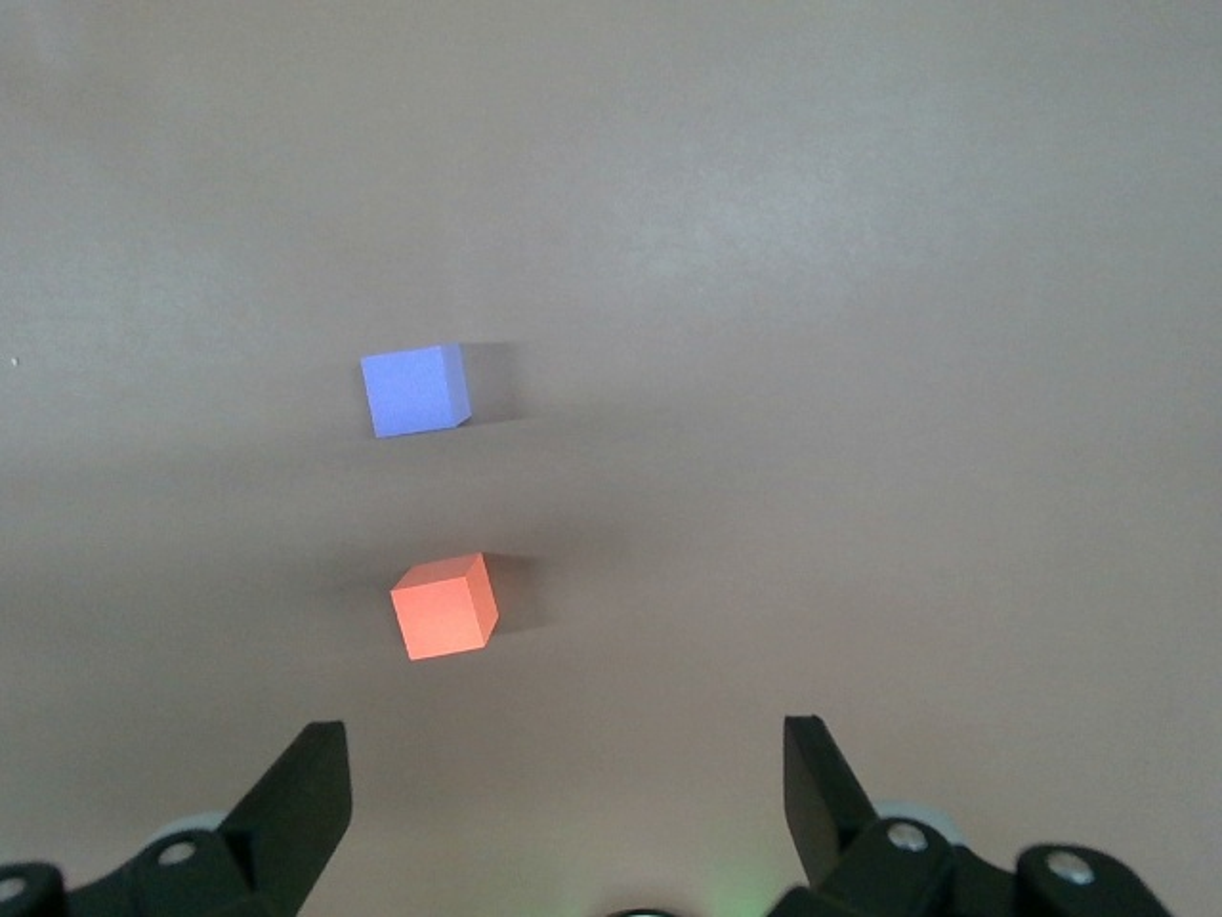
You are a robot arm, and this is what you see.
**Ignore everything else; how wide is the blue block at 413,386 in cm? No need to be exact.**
About 7 centimeters.

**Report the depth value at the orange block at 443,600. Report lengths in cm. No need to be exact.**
Its depth is about 57 centimeters.

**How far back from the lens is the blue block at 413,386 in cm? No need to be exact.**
It's roughly 54 centimeters from the lens.

